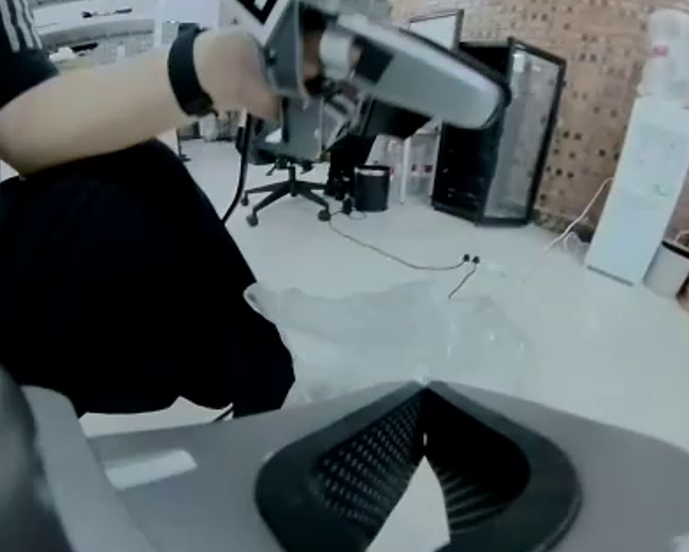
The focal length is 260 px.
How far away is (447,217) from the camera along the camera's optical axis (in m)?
1.523

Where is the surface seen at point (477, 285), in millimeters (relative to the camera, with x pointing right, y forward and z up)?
(496, 919, -43)

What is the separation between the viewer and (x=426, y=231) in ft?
4.459

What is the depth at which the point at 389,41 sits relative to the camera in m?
0.104

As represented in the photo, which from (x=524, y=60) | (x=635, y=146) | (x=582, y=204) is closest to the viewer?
(x=635, y=146)

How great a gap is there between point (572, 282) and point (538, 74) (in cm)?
112.2

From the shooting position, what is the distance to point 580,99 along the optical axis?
2.963 feet

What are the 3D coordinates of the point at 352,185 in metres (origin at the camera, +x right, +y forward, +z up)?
(0.033, 1.607, 0.556)

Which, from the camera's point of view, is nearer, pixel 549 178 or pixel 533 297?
pixel 533 297

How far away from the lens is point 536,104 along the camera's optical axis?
1005 mm

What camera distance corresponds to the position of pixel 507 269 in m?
0.997

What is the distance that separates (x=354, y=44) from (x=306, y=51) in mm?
31

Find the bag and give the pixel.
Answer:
(391, 322)

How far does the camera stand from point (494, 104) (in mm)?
99

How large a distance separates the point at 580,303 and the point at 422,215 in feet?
3.399

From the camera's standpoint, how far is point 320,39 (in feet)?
0.391

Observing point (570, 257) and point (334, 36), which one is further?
point (570, 257)

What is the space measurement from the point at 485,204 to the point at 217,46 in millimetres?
1521
